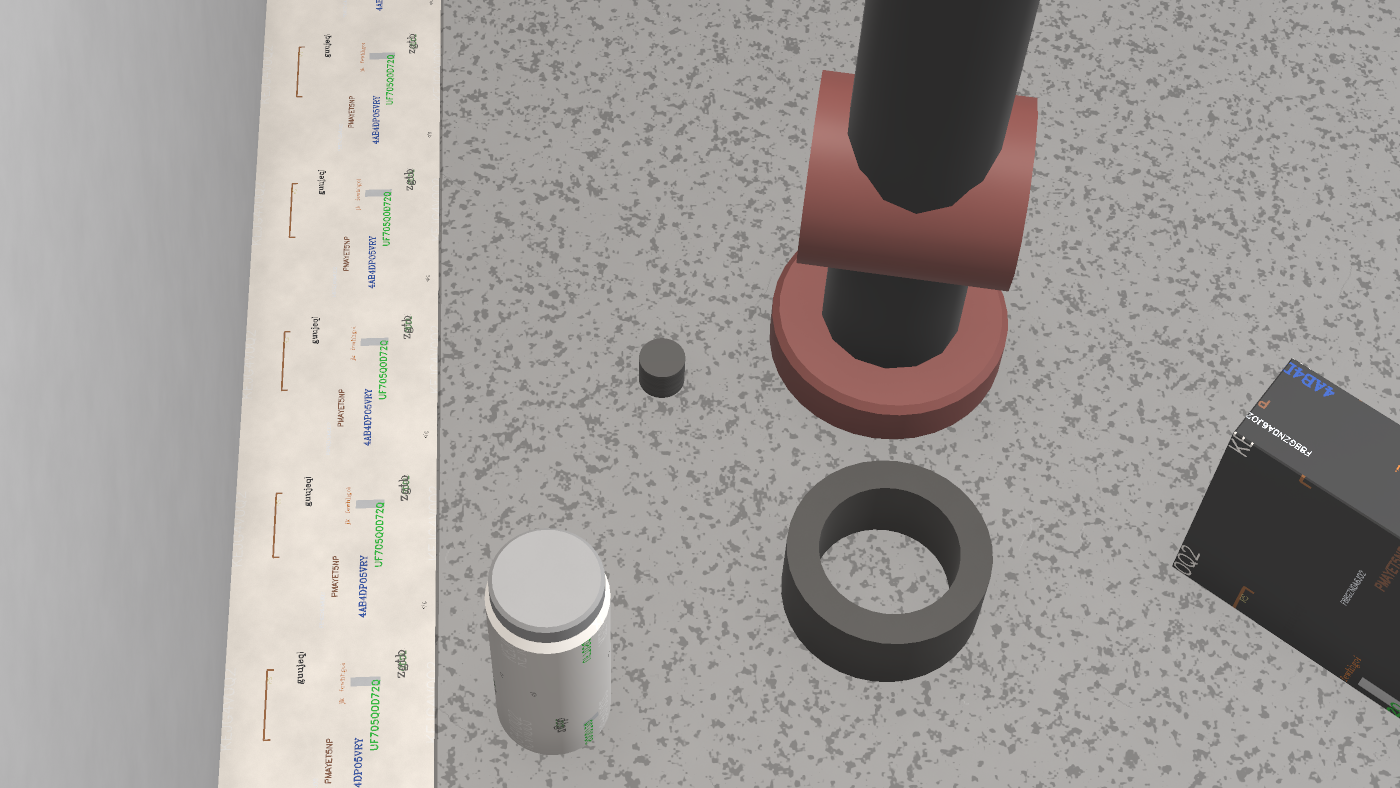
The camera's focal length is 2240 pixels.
depth at the jar at pixel (550, 640): 1.1 m
front-most of the spot at (979, 39), the spot at (789, 343): the spot at (979, 39)
viewer distance to the spot at (156, 33): 1.9 m
